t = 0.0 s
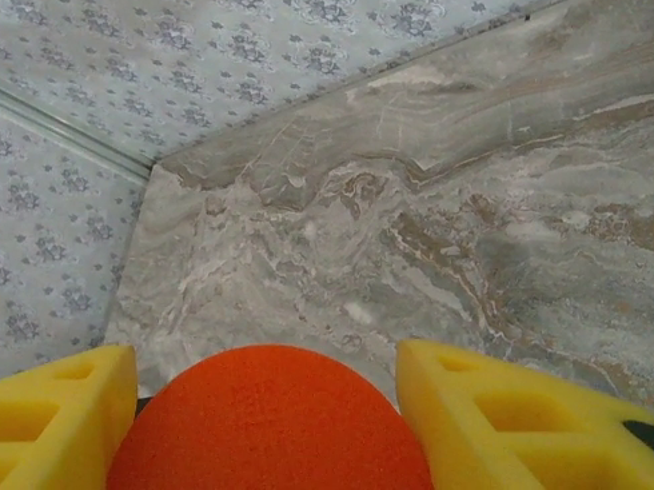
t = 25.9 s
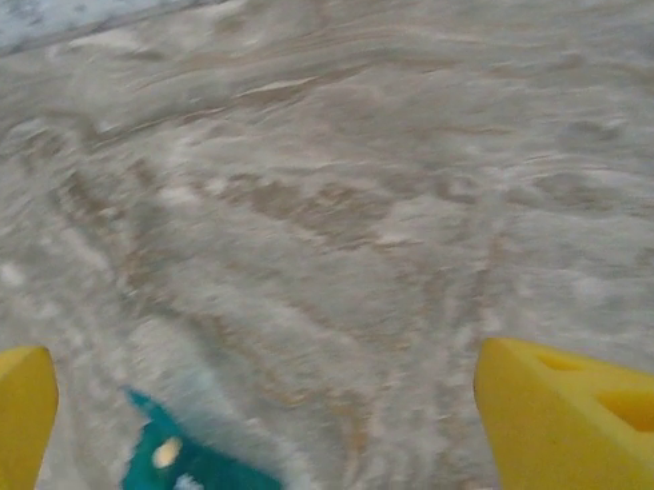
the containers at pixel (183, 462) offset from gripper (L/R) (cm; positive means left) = 4.2
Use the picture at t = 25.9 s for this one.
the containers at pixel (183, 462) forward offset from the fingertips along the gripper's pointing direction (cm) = 12.0
